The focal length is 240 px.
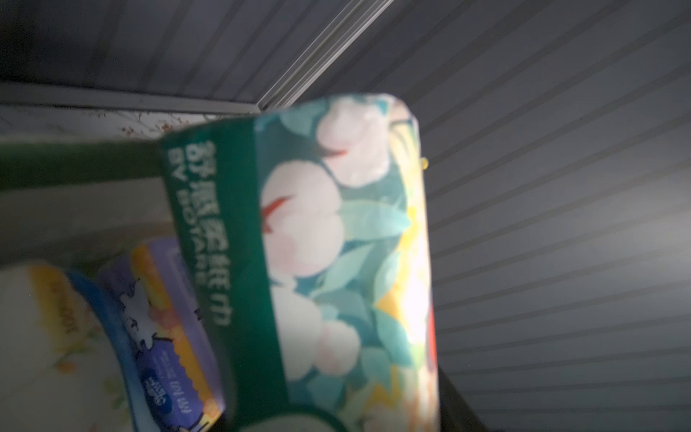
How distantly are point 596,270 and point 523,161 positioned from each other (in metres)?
0.22

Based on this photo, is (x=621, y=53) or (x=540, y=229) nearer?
(x=621, y=53)

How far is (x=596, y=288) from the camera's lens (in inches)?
16.61

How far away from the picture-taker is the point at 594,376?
46.4 cm

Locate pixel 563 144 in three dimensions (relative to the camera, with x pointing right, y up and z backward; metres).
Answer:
(0.346, 0.105, -0.384)

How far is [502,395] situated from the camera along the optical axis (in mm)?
554

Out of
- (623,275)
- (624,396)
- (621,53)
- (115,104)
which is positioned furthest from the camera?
(624,396)

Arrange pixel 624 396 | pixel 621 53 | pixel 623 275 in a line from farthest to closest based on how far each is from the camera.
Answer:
pixel 624 396
pixel 623 275
pixel 621 53

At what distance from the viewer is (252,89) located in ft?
1.58

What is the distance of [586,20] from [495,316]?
484 millimetres

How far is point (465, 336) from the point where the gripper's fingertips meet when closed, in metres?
0.57

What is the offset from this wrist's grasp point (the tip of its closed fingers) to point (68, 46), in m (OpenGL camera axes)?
(-0.276, 0.208, -0.146)

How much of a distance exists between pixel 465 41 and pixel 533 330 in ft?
1.72

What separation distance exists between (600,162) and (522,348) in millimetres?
362

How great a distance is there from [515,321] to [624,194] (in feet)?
0.90

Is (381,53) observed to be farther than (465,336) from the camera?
No

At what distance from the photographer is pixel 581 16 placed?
1.106 ft

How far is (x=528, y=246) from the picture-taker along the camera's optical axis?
445mm

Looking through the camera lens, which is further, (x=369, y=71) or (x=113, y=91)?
(x=369, y=71)

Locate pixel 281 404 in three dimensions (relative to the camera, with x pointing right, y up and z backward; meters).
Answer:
(-0.014, -0.039, -0.053)

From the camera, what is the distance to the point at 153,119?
0.34 metres

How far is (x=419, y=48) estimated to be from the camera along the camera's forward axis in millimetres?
427

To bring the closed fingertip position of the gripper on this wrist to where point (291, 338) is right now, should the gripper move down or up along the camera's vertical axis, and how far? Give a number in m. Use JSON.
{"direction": "up", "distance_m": 0.026}

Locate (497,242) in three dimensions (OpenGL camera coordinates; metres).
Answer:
(0.293, -0.049, -0.465)

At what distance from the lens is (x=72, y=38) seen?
237mm

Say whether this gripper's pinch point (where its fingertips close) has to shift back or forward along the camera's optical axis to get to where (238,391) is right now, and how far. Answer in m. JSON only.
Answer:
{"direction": "back", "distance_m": 0.040}

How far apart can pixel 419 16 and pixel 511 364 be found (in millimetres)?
673
